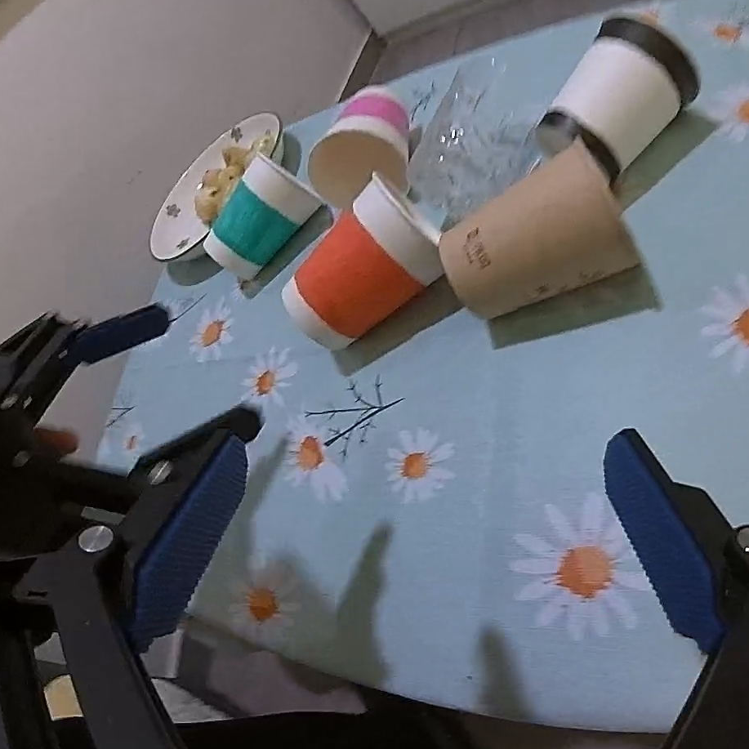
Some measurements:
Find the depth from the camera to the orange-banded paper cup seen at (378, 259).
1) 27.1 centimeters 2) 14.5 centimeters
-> 1
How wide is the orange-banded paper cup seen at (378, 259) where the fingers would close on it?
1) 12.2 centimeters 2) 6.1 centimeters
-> 2
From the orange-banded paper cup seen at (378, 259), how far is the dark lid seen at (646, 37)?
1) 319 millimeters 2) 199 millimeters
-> 2
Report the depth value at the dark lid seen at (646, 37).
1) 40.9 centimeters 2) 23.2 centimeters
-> 2
